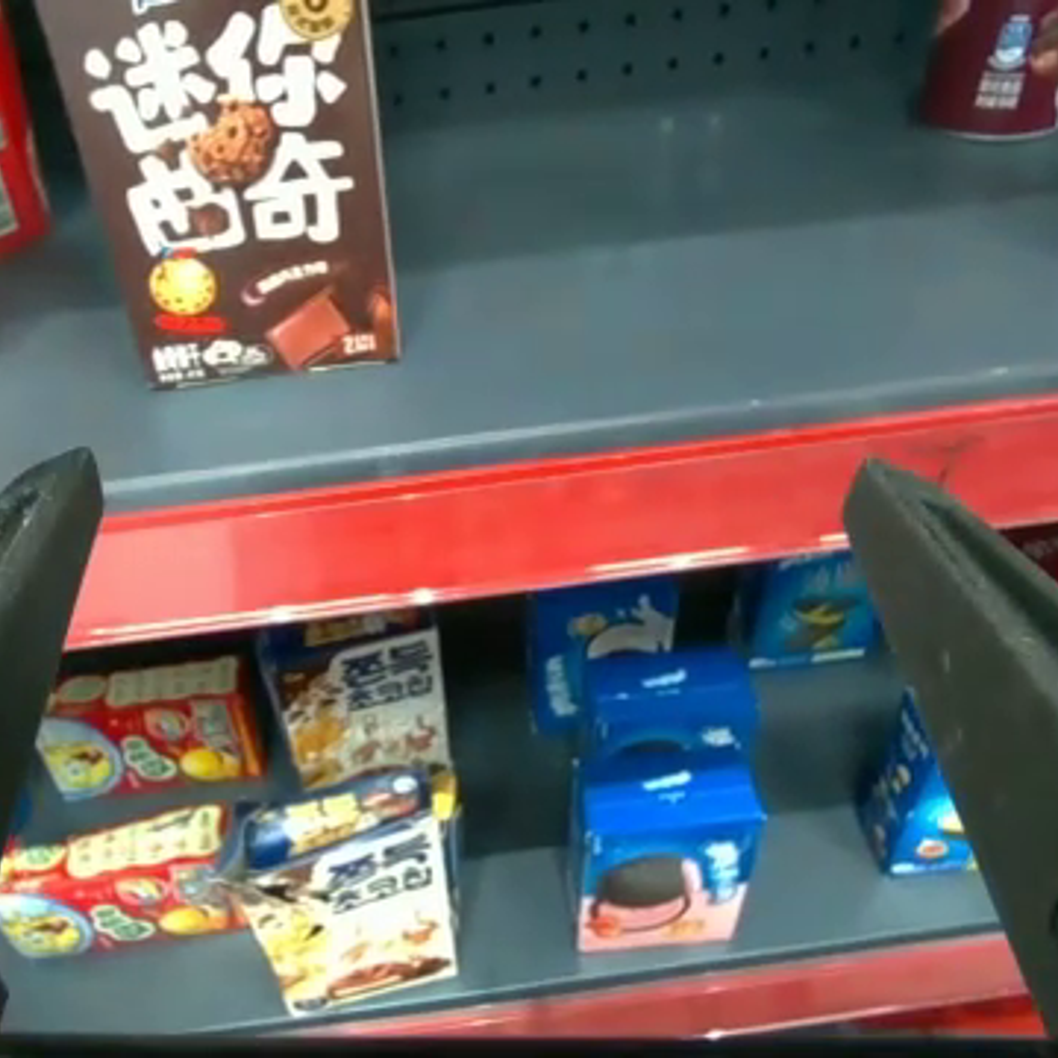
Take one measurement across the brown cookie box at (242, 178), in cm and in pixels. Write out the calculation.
Physical size ~ 8.6 cm
Opposite edges: (97, 196), (380, 162)
Size in pixels = sqrt((380 - 97)**2 + (196 - 162)**2) = 285 px
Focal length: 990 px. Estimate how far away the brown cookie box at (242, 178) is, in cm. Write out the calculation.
Depth = focal length * physical size / size in pixels = 990 * 8.6 / 285 = 29.9 cm
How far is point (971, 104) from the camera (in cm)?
44.4
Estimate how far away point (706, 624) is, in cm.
75.6
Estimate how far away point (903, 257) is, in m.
0.377
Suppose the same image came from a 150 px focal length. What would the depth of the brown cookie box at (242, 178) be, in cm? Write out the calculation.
Depth = focal length * physical size / size in pixels = 150 * 8.6 / 285 = 4.5 cm
